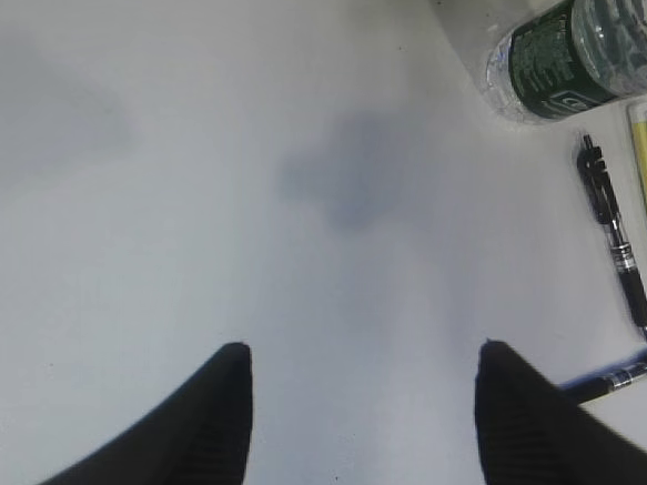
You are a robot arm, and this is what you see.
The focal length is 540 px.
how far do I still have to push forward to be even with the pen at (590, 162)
23.9 cm
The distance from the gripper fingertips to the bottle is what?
19.7 cm
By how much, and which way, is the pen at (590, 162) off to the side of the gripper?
14.4 cm to the right
